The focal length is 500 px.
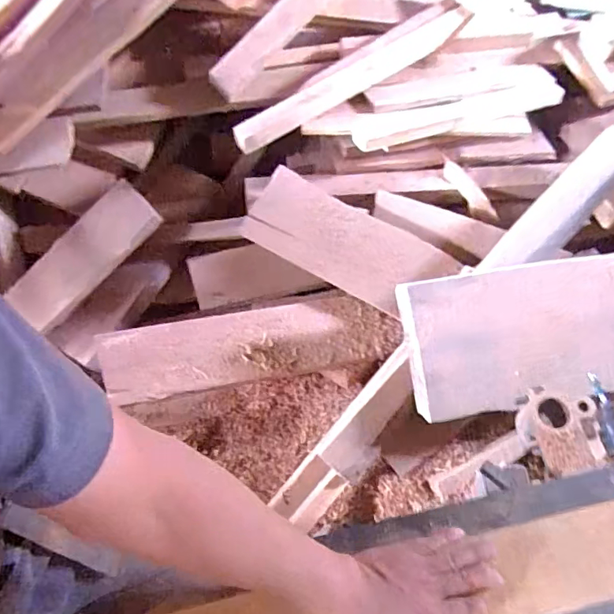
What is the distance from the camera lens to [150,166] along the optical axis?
1.46 m

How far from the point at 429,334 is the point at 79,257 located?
1.01 m

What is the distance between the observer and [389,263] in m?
1.24

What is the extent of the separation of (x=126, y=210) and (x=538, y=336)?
111.8 centimetres

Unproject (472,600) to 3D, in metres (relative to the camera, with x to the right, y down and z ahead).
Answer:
(0.169, 0.300, 0.471)

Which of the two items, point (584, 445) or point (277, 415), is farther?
point (277, 415)

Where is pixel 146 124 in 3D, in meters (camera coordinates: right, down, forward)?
(-0.418, -0.472, 1.410)

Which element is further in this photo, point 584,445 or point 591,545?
point 584,445

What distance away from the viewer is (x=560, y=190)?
1250mm

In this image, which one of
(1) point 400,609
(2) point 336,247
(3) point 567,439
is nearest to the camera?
(1) point 400,609

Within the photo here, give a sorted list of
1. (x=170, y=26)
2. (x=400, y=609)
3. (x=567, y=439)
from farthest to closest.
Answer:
(x=170, y=26) → (x=567, y=439) → (x=400, y=609)

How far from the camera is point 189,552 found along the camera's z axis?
1.168 feet

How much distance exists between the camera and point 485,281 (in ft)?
3.52

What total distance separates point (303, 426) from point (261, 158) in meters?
0.81

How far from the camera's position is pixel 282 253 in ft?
4.23

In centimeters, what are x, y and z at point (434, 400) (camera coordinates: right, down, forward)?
(27.6, 20.2, 103.2)

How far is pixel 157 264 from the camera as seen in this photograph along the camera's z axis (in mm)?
1469

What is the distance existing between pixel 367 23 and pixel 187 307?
3.109 feet

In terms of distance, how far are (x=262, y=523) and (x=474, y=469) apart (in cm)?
86.2

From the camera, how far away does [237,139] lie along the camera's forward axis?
1280 mm

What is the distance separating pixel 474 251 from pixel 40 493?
1.22 m

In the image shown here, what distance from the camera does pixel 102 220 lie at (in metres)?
1.45

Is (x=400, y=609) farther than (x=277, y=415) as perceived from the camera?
No
